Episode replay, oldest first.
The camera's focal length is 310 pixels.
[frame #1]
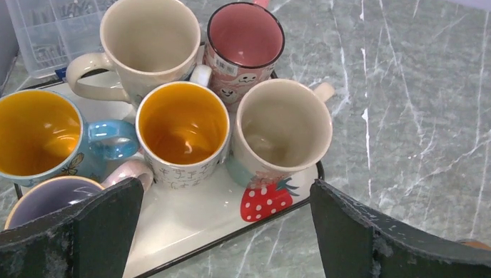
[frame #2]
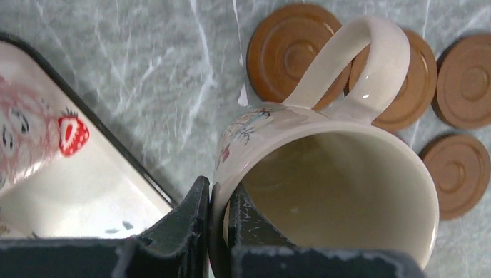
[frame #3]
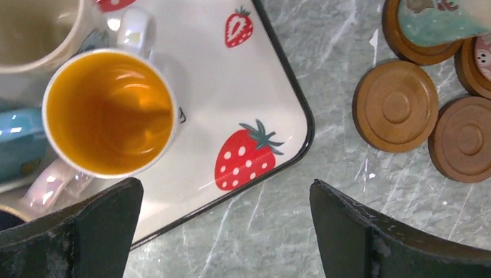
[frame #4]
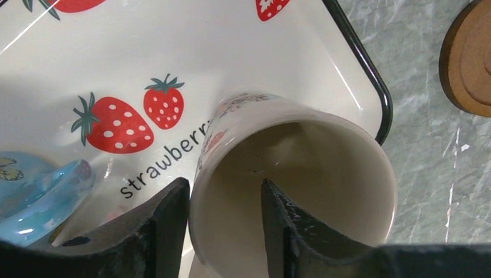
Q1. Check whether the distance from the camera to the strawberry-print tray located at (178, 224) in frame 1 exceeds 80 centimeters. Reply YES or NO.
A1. NO

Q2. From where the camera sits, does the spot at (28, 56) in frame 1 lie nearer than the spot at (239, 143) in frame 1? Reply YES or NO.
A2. NO

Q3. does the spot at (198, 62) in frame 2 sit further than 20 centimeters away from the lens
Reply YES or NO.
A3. YES

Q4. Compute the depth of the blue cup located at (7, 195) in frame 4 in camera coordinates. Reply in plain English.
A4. Roughly 18.5 centimeters from the viewpoint.

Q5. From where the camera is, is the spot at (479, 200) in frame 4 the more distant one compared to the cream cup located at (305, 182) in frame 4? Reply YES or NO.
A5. YES

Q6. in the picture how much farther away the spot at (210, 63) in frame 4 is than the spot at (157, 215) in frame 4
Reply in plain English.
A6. by 15.1 centimeters

